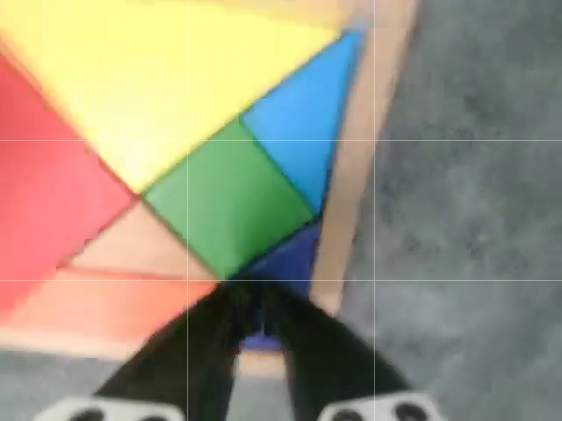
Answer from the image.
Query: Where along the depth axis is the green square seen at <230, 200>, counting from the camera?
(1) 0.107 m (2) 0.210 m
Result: 1
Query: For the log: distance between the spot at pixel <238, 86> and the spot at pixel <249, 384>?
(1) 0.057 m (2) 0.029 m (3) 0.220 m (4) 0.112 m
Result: 4
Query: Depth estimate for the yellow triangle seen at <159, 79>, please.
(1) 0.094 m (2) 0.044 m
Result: 1
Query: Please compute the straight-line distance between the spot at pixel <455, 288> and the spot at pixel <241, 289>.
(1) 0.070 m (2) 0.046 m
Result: 1
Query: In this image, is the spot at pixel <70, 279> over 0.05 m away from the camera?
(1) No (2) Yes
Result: 2
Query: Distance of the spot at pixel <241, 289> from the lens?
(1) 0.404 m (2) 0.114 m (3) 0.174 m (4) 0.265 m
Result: 2
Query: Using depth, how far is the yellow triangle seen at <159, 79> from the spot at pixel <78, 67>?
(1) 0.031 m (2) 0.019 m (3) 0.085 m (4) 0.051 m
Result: 2
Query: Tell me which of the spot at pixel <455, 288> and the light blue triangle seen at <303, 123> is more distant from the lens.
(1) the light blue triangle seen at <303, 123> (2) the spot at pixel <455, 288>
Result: 2
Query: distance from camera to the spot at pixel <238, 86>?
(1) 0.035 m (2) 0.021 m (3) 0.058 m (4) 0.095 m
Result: 4
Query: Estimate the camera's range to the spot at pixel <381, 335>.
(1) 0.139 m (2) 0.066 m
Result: 1
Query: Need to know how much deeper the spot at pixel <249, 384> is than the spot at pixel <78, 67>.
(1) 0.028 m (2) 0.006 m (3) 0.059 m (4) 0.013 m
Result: 3
